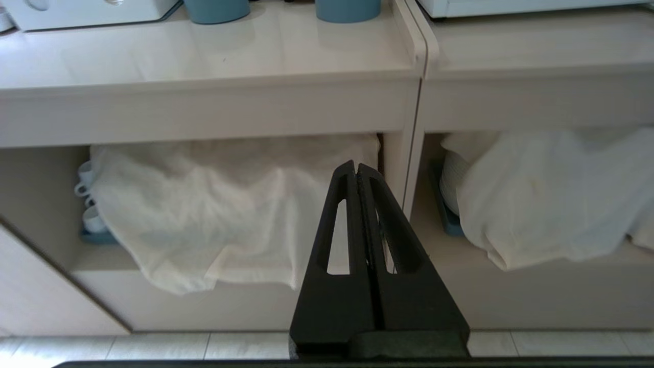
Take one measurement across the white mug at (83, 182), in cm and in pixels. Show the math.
Physical size ≈ 9.6 cm
Opposite edges: (81, 196), (87, 161)
Size in the image = sqrt((87 - 81)^2 + (196 - 161)^2) = 36 px
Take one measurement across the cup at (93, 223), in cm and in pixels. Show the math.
Physical size ≈ 6.7 cm
Opposite edges: (86, 209), (98, 233)
Size in the image = sqrt((98 - 86)^2 + (233 - 209)^2) = 27 px
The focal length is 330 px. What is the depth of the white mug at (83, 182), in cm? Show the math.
Distance from the camera = focal length * physical size / size in the image = 330 * 9.6 / 36 = 88.0 cm
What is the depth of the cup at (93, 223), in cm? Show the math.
Distance from the camera = focal length * physical size / size in the image = 330 * 6.7 / 27 = 81.9 cm
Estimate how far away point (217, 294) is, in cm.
88.7
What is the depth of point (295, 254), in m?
0.77
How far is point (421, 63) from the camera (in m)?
0.43
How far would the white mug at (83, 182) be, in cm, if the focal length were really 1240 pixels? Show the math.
Distance from the camera = focal length * physical size / size in the image = 1240 * 9.6 / 36 = 330.7 cm
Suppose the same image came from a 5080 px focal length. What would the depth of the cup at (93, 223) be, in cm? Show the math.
Distance from the camera = focal length * physical size / size in the image = 5080 * 6.7 / 27 = 1260.6 cm
